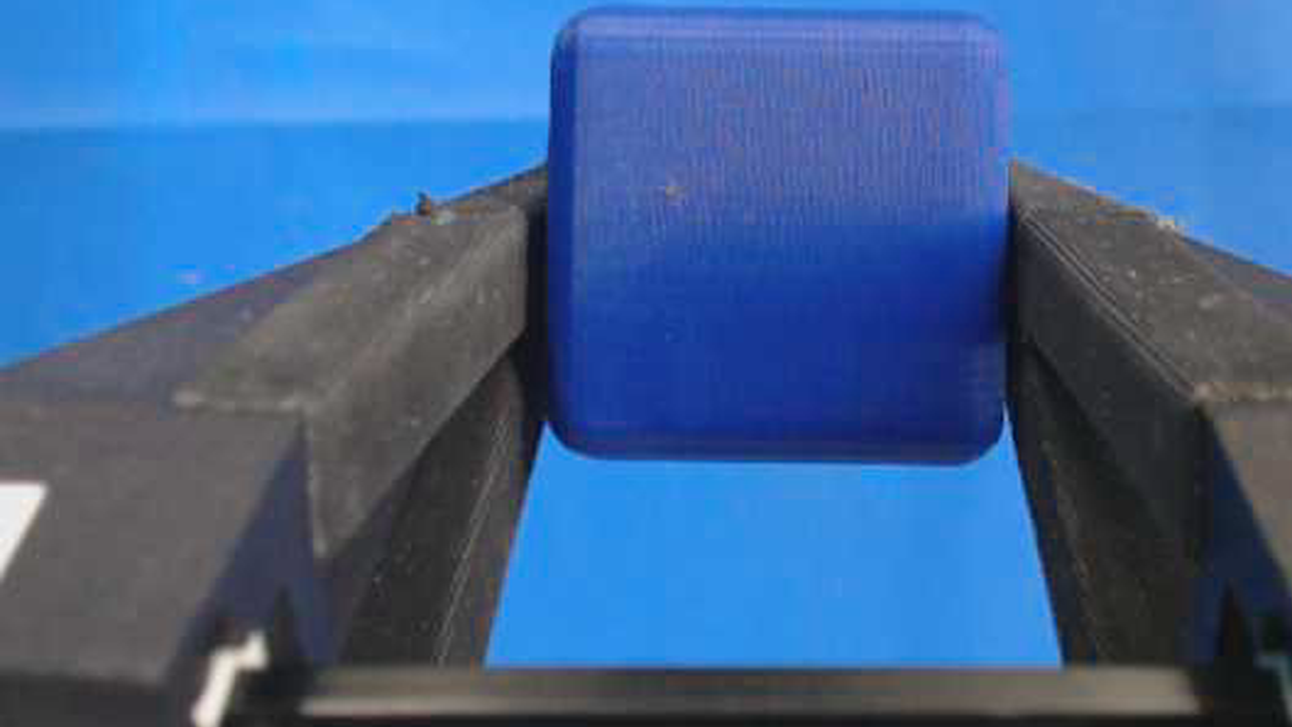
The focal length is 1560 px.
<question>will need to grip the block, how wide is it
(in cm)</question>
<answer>4.2 cm.</answer>
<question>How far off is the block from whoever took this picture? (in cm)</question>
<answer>14.4 cm.</answer>
